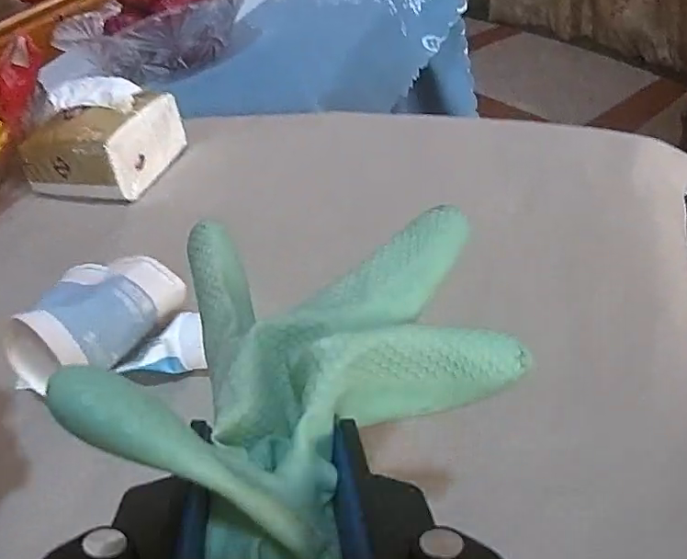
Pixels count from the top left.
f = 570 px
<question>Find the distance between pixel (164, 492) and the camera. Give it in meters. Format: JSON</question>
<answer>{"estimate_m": 0.087}</answer>
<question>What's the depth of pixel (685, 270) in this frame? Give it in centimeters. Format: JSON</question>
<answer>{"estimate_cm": 27.1}</answer>
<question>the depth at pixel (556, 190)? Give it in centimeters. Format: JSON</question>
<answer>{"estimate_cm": 33.3}</answer>
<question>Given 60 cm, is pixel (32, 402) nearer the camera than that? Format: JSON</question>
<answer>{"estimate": true}</answer>
